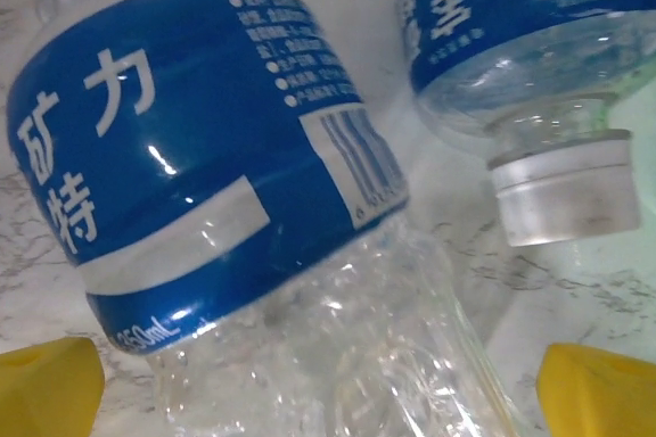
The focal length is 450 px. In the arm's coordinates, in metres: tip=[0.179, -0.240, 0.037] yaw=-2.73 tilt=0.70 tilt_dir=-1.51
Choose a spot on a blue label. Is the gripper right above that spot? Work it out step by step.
Blue label: pixel (464, 3)
Spot straight below the gripper: (291, 346)
Gap right in the image ≈ 0.028 m
Gap up in the image ≈ 0.078 m
Image right, in the arm's axes = (cos(yaw), sin(yaw)) = (cos(-2.73), sin(-2.73)) = (-0.916, -0.400)
Image up, in the arm's axes = (-sin(yaw), cos(yaw)) = (0.400, -0.916)
Move = gap right × image right + gap up × image up = 0.028 × (-0.916, -0.400) + 0.078 × (0.400, -0.916) = (0.006, -0.083) m
New position = tip + move = (0.179, -0.240) + (0.006, -0.083) = (0.185, -0.323) m
Length of the move = √(0.006² + (-0.083)²) = 0.083 m
Lined up (within 0.02 m)? 0.083 ≥ 0.02, so no
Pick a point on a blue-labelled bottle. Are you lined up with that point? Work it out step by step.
Blue-labelled bottle: pixel (524, 43)
Spot straight below the gripper: (291, 346)
Gap right in the image ≈ 0.037 m
Gap up in the image ≈ 0.067 m
Image right, in the arm's axes = (cos(yaw), sin(yaw)) = (cos(-2.73), sin(-2.73)) = (-0.916, -0.400)
Image up, in the arm's axes = (-sin(yaw), cos(yaw)) = (0.400, -0.916)
Move = gap right × image right + gap up × image up = 0.037 × (-0.916, -0.400) + 0.067 × (0.400, -0.916) = (-0.007, -0.076) m
New position = tip + move = (0.179, -0.240) + (-0.007, -0.076) = (0.172, -0.316) m
Length of the move = √((-0.007)² + (-0.076)²) = 0.076 m
Lined up (within 0.02 m)? 0.076 ≥ 0.02, so no
